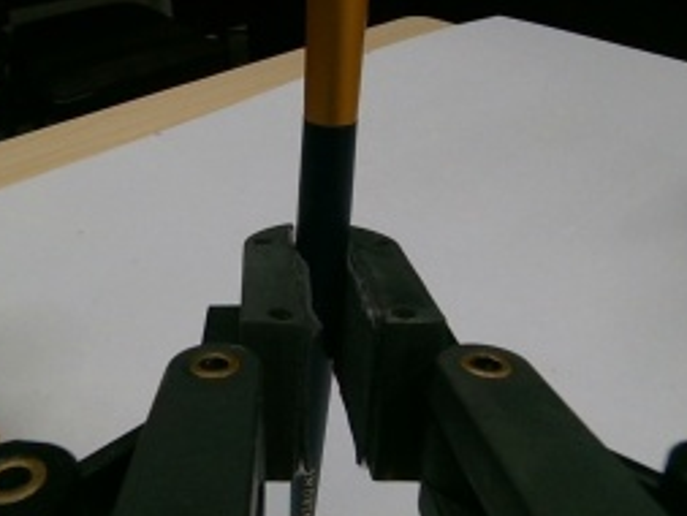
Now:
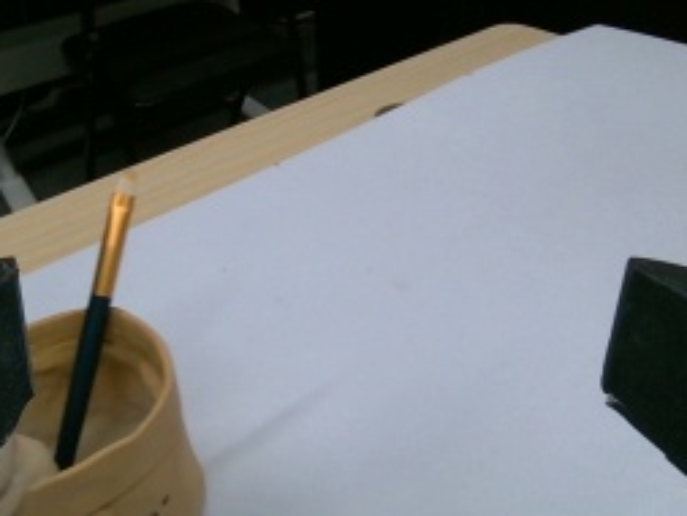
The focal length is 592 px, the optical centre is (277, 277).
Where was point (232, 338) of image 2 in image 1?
[73, 300]
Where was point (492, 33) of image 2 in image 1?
[398, 24]
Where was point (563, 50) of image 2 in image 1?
[460, 36]
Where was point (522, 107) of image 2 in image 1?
[415, 84]
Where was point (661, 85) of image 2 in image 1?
[552, 68]
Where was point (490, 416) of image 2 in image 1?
hidden
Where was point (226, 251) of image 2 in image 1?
[85, 215]
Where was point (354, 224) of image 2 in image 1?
[227, 189]
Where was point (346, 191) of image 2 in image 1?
[224, 158]
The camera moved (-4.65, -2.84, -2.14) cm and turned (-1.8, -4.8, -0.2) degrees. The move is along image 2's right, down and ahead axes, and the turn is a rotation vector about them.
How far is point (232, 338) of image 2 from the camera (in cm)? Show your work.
Match in image 1: (73, 300)
Lens distortion: small
Without the rotation = (73, 300) rotated by (1.8, 4.8, 0.2) degrees = (127, 280)
Shift in x = 127 − 232 = -105 px
Pixels from centre = 127 − 277 = -150 px
Depth = (focal length × move right − pixels from centre × move ahead) ÷ shift = (592 × (-4.65) − (-150) × (-2.14)) ÷ (-105) = (-2752.8 − 321) ÷ (-105) = -3073.8 ÷ (-105) = 29.3 cm
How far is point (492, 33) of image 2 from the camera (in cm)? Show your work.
Match in image 1: (398, 24)
Lens distortion: small
Without the rotation = (398, 24) rotated by (1.8, 4.8, 0.2) degrees = (454, -3)
Shift in x = 454 − 492 = -38 px
Pixels from centre = 454 − 277 = 177 px
Depth = (focal length × move right − pixels from centre × move ahead) ÷ shift = (592 × (-4.65) − 177 × (-2.14)) ÷ (-38) = (-2752.8 − (-378.78)) ÷ (-38) = -2374.02 ÷ (-38) = 62.5 cm
